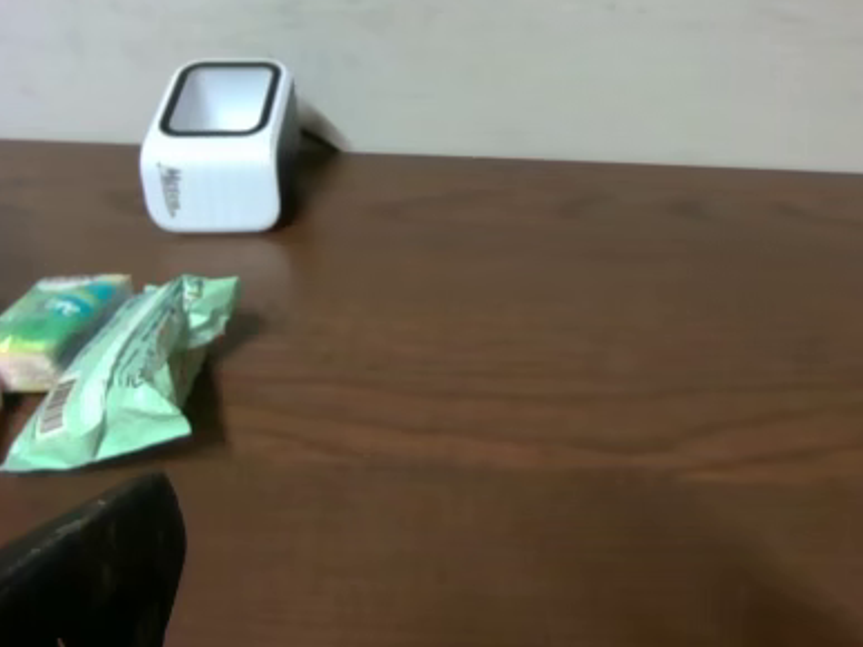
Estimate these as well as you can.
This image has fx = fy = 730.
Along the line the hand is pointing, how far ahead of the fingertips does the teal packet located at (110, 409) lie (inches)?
6.8 in.
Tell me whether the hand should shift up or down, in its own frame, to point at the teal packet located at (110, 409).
Down.
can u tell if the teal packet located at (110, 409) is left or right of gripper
Left.
